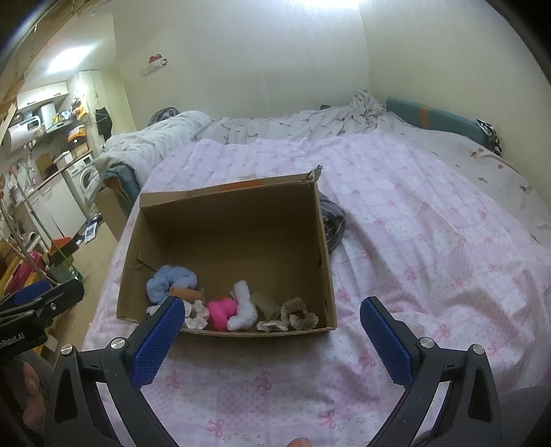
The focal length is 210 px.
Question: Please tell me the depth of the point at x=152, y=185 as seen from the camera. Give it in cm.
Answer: 59.7

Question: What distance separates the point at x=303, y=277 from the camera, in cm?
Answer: 31.0

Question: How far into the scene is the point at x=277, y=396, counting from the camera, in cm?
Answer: 19.7

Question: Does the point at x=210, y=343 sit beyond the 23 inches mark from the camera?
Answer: No.

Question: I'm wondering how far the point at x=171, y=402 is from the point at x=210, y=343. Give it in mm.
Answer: 109

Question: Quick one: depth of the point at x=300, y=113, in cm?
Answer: 127.6

